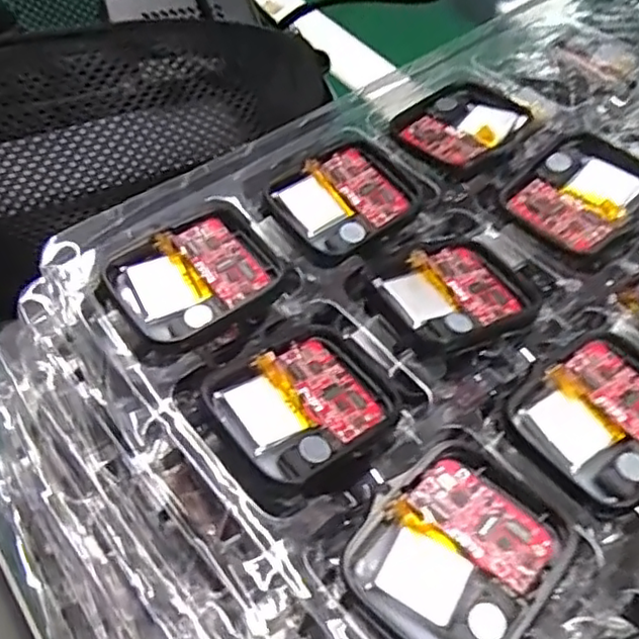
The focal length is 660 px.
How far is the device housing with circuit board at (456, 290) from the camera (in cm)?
18.7
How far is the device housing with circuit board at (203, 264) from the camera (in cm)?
18.1
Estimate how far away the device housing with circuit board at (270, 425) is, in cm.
16.2
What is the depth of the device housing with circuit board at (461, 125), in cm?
23.0
